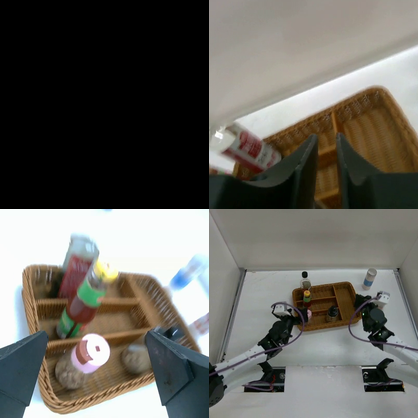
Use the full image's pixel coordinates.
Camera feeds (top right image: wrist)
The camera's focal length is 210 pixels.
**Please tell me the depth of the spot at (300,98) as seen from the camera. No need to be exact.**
approx. 66 cm

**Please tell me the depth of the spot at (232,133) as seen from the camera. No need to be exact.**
approx. 38 cm

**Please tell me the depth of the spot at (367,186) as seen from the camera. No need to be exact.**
approx. 4 cm

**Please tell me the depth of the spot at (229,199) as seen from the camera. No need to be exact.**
approx. 3 cm

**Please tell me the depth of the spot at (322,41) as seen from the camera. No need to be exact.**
approx. 57 cm

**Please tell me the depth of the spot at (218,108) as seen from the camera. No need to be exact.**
approx. 82 cm

